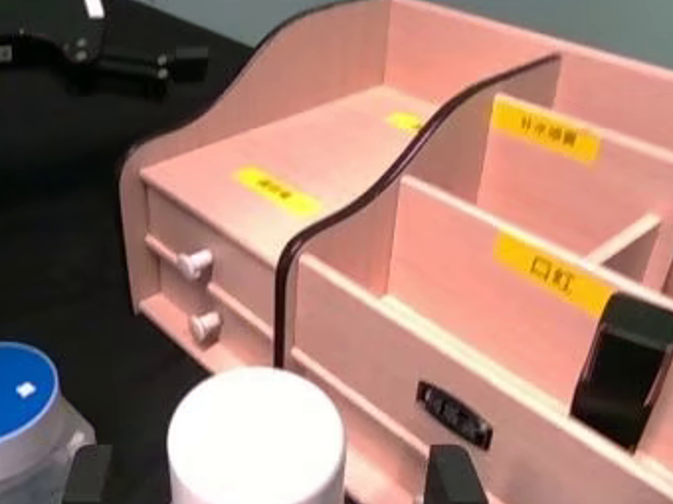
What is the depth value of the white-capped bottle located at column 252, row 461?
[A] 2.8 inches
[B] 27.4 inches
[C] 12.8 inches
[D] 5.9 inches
D
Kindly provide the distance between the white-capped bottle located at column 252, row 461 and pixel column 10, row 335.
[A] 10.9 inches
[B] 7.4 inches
A
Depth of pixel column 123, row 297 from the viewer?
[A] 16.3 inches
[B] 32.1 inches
A
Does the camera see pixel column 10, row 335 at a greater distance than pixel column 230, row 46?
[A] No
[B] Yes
A
